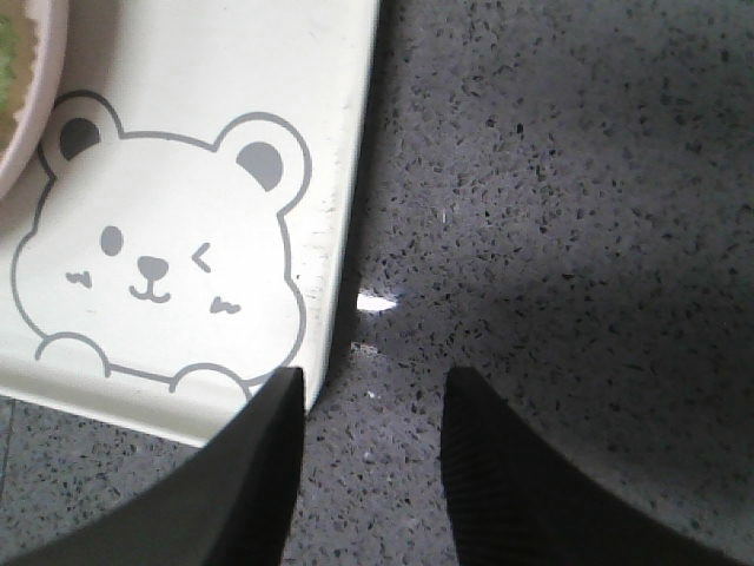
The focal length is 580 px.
> Sharing only one half of the picture, left or right, which half would mostly show the bear?
Left
> Of two statements, 'the plate at x=30, y=118 is left of the centre' and 'the plate at x=30, y=118 is right of the centre', which is false, the second or the first?
The second
> Splitting the photo into two halves along a vertical line through the gripper, is the bear found in the left or right part?
Left
